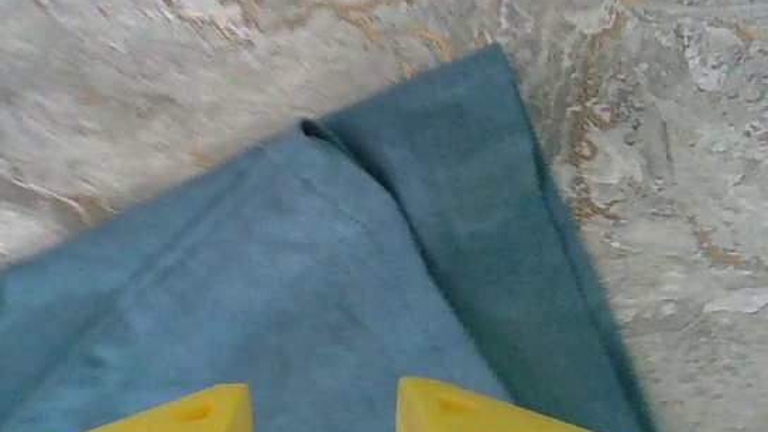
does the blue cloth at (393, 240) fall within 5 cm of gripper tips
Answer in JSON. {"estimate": false}
